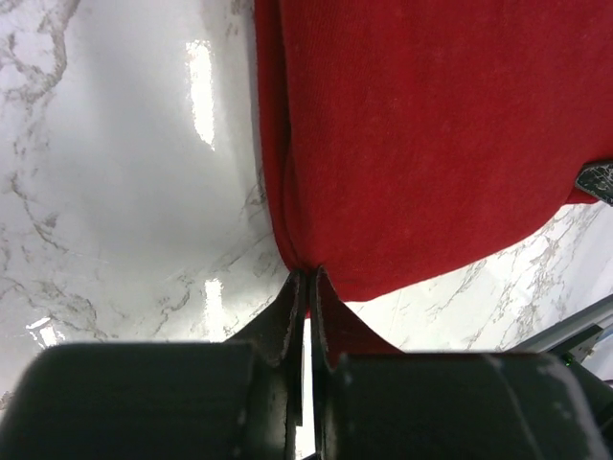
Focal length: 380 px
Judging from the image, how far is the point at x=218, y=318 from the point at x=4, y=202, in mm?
80
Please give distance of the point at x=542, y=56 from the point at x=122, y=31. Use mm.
158
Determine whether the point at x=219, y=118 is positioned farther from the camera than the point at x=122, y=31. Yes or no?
yes
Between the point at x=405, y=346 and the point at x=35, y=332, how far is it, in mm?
196
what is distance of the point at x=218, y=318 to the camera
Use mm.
147
